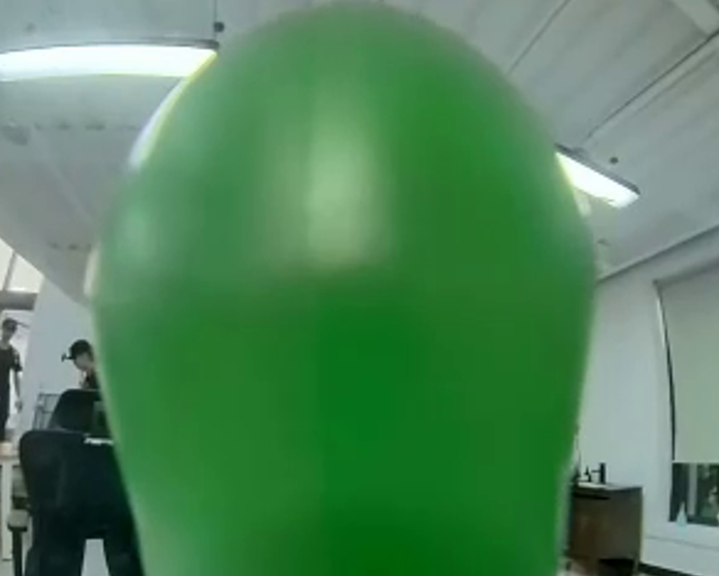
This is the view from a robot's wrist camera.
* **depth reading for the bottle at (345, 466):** 9.5 cm
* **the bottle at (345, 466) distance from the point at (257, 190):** 9.0 cm
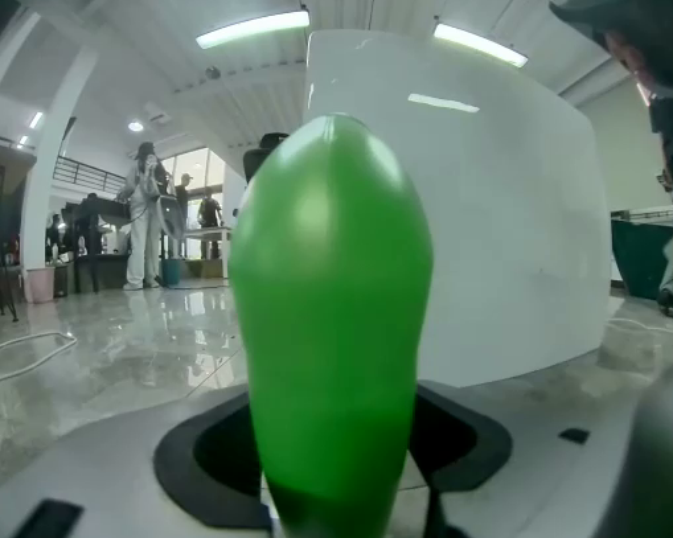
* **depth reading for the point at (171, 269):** 189.6 cm
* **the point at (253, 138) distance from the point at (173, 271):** 328.7 cm
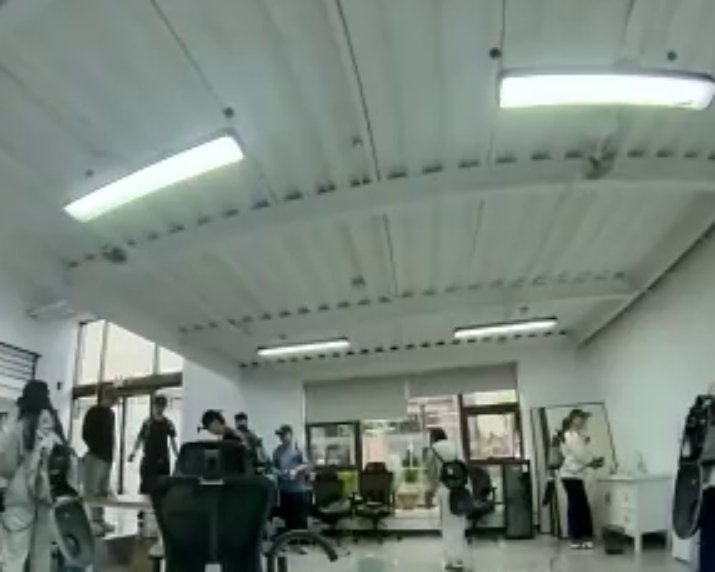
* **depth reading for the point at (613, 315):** 432.5 cm
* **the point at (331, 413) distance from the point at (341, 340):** 104.4 cm
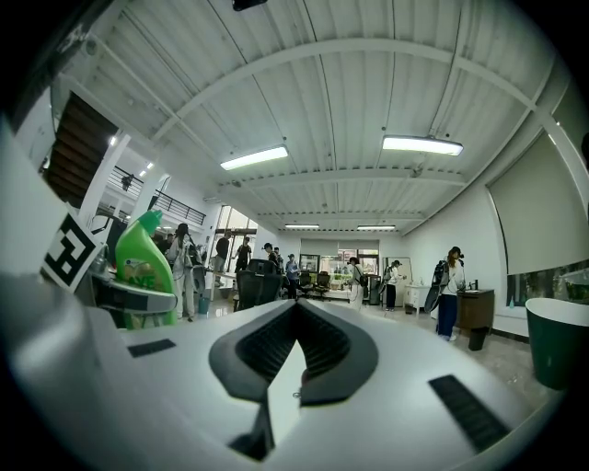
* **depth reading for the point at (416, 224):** 356.2 cm
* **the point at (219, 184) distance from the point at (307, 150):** 241.6 cm
